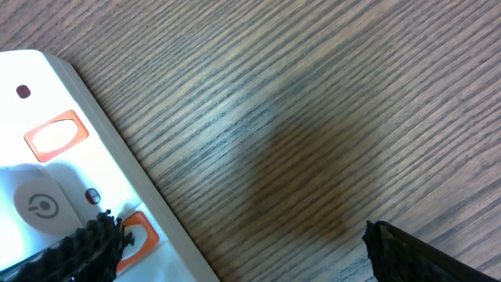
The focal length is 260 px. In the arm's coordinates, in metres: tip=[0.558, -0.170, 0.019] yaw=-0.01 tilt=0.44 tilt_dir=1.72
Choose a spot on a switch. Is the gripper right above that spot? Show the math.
Switch: at (141, 233)
Spot straight below the gripper: (252, 212)
Gap right in the image: about -0.044 m
Gap up in the image: about -0.003 m
Image right, in the arm's axes = (cos(yaw), sin(yaw)) = (cos(-0.01), sin(-0.01)) = (1.000, -0.010)
Image up, in the arm's axes = (-sin(yaw), cos(yaw)) = (0.010, 1.000)
Move = gap right * image right + gap up * image up = -0.044 * (1.000, -0.010) + (-0.003) * (0.010, 1.000) = (-0.044, -0.003) m
Goal = tip + move = (0.558, -0.170) + (-0.044, -0.003) = (0.514, -0.173) m
Length of the move = sqrt((-0.044)^2 + (-0.003)^2) = 0.044 m
Lined up (within 0.02 m)? 0.044 >= 0.02, so no
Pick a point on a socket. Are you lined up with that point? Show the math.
Socket: at (47, 188)
Spot straight below the gripper: (252, 212)
Gap right in the image: about -0.069 m
Gap up in the image: about 0.017 m
Image right, in the arm's axes = (cos(yaw), sin(yaw)) = (cos(-0.01), sin(-0.01)) = (1.000, -0.010)
Image up, in the arm's axes = (-sin(yaw), cos(yaw)) = (0.010, 1.000)
Move = gap right * image right + gap up * image up = -0.069 * (1.000, -0.010) + 0.017 * (0.010, 1.000) = (-0.069, 0.018) m
Goal = tip + move = (0.558, -0.170) + (-0.069, 0.018) = (0.489, -0.152) m
Length of the move = sqrt((-0.069)^2 + 0.018^2) = 0.071 m
Lined up (within 0.02 m)? 0.071 >= 0.02, so no
